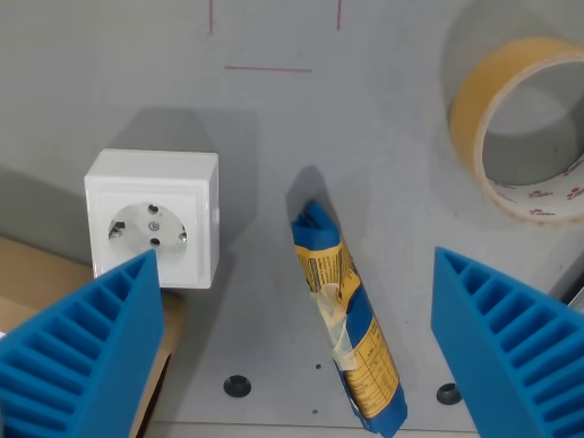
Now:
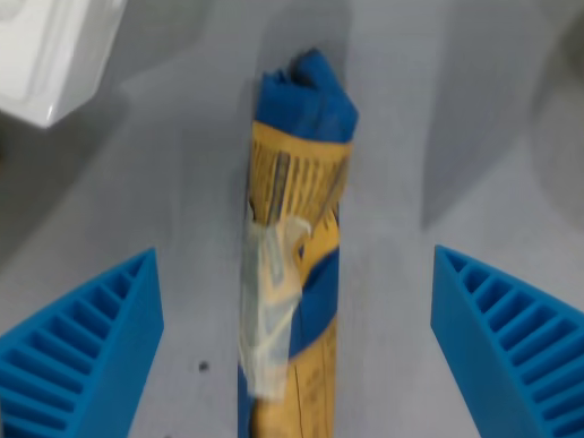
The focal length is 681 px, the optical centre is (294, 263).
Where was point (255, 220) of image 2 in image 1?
[311, 290]
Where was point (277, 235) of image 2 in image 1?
[323, 294]
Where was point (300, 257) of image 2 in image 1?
[340, 297]
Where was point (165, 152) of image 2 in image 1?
[260, 268]
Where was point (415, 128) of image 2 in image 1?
[375, 213]
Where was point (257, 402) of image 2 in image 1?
[345, 373]
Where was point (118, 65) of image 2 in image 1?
[225, 239]
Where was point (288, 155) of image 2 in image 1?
[314, 259]
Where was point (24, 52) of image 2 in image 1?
[193, 264]
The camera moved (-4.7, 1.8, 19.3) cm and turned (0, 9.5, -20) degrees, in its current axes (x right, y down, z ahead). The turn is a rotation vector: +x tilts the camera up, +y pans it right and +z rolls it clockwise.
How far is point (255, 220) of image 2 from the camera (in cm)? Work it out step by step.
In image 1: (311, 290)
Lens distortion: small
Without the rotation = (311, 290) rotated by (0, -9.5, 20) degrees = (189, 275)
Shift in x = 189 − 255 = -66 px
Pixels from centre = 189 − 294 = -105 px
Depth = (focal length × move right − pixels from centre × move ahead) / shift = (681 × (-4.7) − (-105) × 19.3) / (-66) = (-3200.7 − (-2026.5)) / (-66) = -1174.2 / (-66) = 17.8 cm
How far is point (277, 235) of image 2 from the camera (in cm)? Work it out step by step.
In image 1: (323, 294)
Lens distortion: small
Without the rotation = (323, 294) rotated by (0, -9.5, 20) degrees = (199, 283)
Shift in x = 199 − 277 = -78 px
Pixels from centre = 199 − 294 = -95 px
Depth = (focal length × move right − pixels from centre × move ahead) / shift = (681 × (-4.7) − (-95) × 19.3) / (-78) = (-3200.7 − (-1833.5)) / (-78) = -1367.2 / (-78) = 17.5 cm
